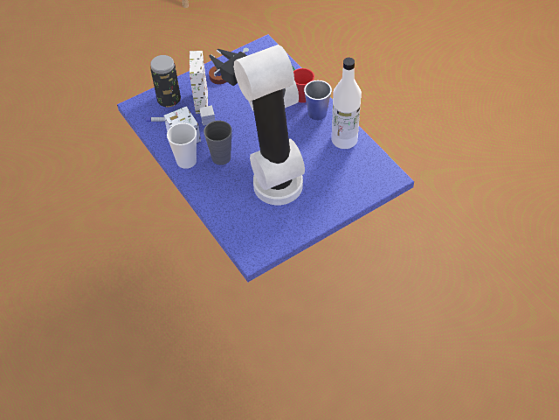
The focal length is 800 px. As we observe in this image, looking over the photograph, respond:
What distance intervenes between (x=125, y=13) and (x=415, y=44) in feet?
4.54

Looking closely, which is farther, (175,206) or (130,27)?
(130,27)

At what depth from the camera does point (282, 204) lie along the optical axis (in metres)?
2.18

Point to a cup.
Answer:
[219, 141]

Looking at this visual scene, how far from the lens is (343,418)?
2613mm

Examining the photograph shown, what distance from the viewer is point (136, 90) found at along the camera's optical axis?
3.54 meters

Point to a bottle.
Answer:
(346, 108)

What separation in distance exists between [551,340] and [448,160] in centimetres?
85.2

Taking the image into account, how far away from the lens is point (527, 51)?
3619 millimetres

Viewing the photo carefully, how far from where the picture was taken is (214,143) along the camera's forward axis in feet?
7.17

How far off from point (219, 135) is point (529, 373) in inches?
52.41

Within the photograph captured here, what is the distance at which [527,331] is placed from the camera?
9.132 feet

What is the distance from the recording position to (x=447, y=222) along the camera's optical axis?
3067mm

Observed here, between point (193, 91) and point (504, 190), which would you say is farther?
point (504, 190)

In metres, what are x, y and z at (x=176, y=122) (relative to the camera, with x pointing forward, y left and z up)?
(2.279, 0.292, 0.249)

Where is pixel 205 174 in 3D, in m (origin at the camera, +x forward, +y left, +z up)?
(2.257, 0.208, 0.100)

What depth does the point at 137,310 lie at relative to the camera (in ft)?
9.43

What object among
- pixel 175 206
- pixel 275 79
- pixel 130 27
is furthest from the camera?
pixel 130 27

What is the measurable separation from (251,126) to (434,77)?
4.725ft
